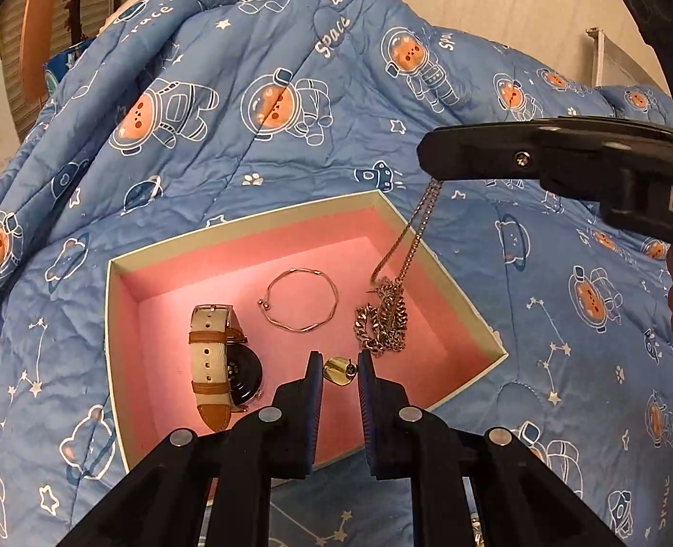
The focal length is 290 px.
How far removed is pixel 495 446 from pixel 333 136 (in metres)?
0.323

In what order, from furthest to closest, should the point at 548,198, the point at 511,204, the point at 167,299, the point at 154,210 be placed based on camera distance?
1. the point at 548,198
2. the point at 511,204
3. the point at 154,210
4. the point at 167,299

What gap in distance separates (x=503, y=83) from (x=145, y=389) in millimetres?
562

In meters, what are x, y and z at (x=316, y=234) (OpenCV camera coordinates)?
(-0.015, -0.030, 0.221)

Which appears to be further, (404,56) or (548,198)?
(548,198)

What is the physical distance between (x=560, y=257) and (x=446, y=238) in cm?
15.0

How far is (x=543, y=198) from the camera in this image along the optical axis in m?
0.368

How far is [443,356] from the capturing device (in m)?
0.186

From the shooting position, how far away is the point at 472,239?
10.43 inches

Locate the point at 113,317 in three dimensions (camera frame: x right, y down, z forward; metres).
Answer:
(-0.125, 0.023, 0.128)

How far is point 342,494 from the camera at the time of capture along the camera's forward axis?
12.3 cm

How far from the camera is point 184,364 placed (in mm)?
160

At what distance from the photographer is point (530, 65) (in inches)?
14.82

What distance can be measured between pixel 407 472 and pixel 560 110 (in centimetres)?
58.7

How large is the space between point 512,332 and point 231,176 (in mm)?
303

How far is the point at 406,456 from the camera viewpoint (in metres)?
0.066

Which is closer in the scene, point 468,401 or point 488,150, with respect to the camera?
point 488,150

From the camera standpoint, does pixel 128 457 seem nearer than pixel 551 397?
Yes

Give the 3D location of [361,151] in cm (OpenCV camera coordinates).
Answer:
(2.9, -14.3, 32.2)

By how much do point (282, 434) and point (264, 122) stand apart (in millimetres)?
293

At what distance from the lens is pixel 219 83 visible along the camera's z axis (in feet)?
0.741

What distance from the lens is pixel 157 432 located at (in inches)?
5.06

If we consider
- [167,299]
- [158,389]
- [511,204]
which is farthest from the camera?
[511,204]
